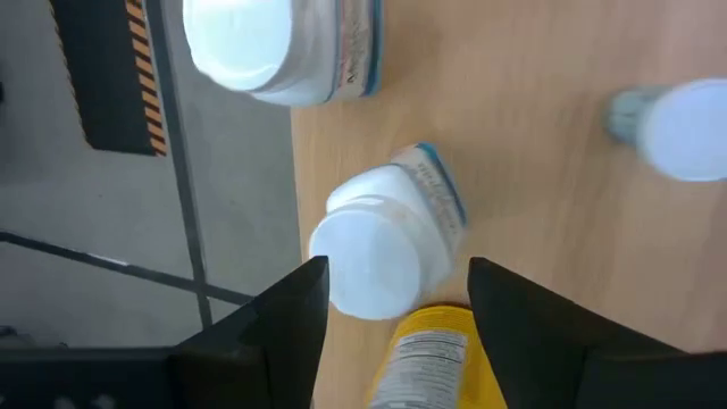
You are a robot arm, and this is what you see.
State which side of the image the white-capped white plastic bottle at pixel (286, 50) should be moved toward to align with the gripper.
right
Which horizontal direction, as seen in the wrist camera image, should the white cap at pixel (683, 128) be moved so it's aligned with the gripper?
left
Suppose the gripper extends 3 centimetres forward. Do the fingertips end up beyond the point level with the white-capped white plastic bottle at pixel (286, 50)? Return a boolean.
true
Relative to the white-capped white plastic bottle at pixel (286, 50), is the white cap at pixel (683, 128) up or down in the image?
down
